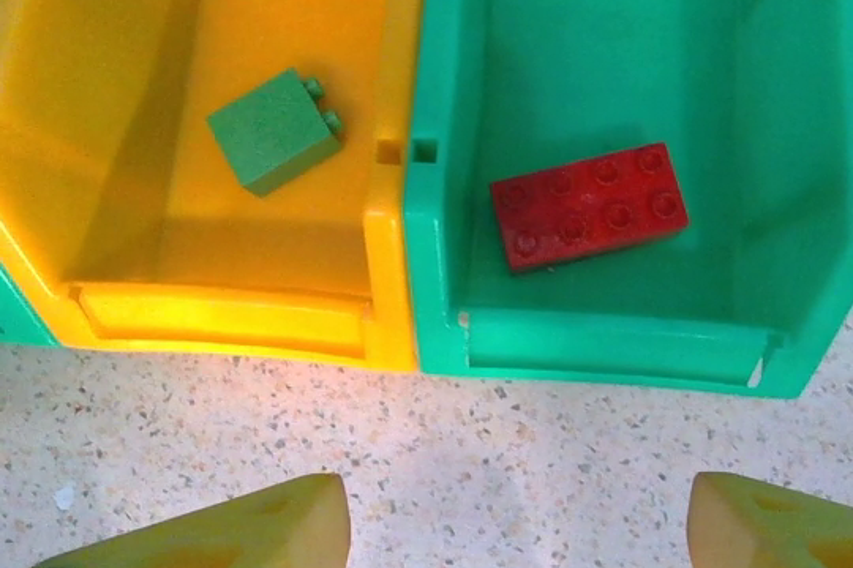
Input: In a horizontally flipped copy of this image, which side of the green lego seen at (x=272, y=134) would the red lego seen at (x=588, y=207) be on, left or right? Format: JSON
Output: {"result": "left"}
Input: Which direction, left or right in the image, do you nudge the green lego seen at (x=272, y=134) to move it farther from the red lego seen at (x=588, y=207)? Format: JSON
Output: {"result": "left"}
